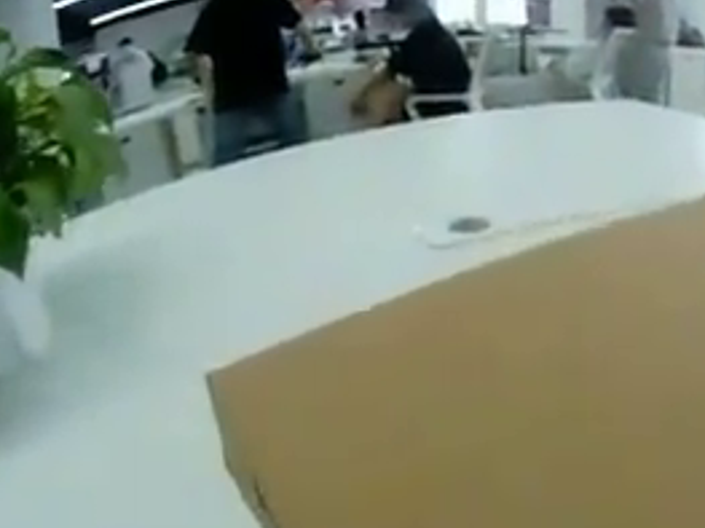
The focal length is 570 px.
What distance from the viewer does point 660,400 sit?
0.128 metres

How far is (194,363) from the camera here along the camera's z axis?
0.395m

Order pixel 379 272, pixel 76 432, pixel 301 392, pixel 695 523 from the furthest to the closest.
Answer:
pixel 379 272 → pixel 76 432 → pixel 301 392 → pixel 695 523

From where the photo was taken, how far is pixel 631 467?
4.32 inches

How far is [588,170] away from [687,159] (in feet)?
0.541

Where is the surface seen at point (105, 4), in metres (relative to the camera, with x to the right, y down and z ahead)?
(-3.003, -3.053, 5.610)

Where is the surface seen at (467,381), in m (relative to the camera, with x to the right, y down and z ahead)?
(0.032, 0.033, 0.153)

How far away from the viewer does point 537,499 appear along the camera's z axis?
0.357 feet

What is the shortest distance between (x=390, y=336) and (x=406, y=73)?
107.42 inches

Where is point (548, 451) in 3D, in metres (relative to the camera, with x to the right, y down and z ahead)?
(0.045, 0.044, 0.121)

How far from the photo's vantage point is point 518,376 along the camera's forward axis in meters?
0.150

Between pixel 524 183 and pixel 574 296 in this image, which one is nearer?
pixel 574 296

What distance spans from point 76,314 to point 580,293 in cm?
51.2

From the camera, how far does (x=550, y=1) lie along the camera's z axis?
3.555 meters

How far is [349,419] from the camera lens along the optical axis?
14.9 cm

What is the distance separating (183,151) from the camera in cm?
343.8

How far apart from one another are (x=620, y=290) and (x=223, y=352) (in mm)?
292

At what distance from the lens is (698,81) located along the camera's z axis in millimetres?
3680

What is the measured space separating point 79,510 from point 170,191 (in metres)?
0.714

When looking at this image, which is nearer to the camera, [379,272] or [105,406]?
[105,406]

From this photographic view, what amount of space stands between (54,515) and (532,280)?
0.952 ft

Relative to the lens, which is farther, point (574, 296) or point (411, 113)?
point (411, 113)

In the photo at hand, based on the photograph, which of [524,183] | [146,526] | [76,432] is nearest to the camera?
[146,526]
